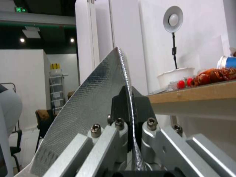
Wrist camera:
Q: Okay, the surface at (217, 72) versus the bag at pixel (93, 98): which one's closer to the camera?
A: In the comparison between the surface at (217, 72) and the bag at pixel (93, 98), the closer to the camera is the bag at pixel (93, 98).
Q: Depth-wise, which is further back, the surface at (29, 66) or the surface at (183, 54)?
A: Out of the surface at (29, 66) and the surface at (183, 54), the one further from the camera is the surface at (29, 66).
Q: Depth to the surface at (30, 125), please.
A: The range from the camera to the surface at (30, 125) is 2.788m.
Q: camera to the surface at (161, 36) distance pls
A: In this image, the depth of the surface at (161, 36) is roughly 1.263m.
